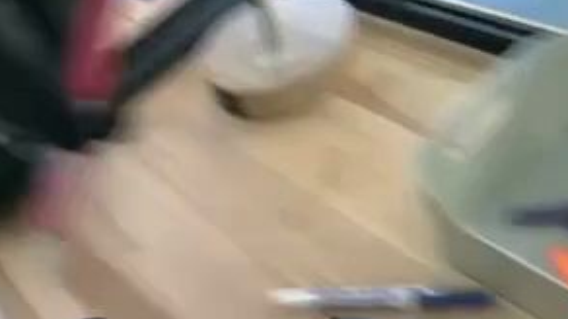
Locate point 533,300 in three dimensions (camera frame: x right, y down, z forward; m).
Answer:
(0.135, 0.079, 0.368)

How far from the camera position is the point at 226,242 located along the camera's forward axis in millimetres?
484

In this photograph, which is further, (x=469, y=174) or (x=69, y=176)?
(x=69, y=176)

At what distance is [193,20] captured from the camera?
69.0 centimetres

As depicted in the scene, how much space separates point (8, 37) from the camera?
0.606 feet

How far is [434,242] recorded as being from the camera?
0.44 meters

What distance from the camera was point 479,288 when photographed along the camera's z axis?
1.325ft

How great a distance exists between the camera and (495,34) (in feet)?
1.78

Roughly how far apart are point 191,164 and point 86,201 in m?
0.10

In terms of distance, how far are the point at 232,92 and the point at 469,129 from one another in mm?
217

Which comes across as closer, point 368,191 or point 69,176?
point 368,191

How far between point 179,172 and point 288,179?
0.336ft

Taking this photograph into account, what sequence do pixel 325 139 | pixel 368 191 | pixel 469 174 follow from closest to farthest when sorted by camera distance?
pixel 469 174
pixel 368 191
pixel 325 139

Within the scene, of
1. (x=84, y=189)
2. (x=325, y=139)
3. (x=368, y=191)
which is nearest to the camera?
(x=368, y=191)

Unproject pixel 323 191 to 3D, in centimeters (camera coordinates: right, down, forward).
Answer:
(2.8, 2.5, 49.4)

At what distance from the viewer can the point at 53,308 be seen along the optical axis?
1.582 feet

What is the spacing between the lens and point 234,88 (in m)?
0.56

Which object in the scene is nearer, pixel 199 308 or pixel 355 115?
pixel 199 308

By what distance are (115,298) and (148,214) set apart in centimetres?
8.3

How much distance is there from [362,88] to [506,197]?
0.17 metres

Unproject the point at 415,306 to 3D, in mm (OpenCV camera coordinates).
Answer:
(80, 92, 406)

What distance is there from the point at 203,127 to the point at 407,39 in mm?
192

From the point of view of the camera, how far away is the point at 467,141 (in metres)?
0.42
